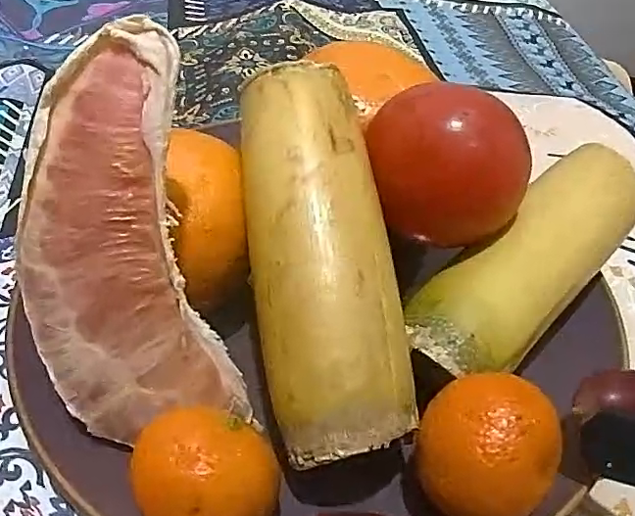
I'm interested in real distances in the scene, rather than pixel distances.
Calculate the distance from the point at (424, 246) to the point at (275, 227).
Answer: 5.3 centimetres
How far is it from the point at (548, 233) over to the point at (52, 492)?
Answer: 15.8 centimetres
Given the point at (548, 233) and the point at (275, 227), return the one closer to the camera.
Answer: the point at (275, 227)
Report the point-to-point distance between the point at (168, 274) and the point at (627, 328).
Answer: 17.3 centimetres
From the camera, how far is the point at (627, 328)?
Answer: 21.2 centimetres
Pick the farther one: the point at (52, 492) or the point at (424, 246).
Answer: the point at (424, 246)
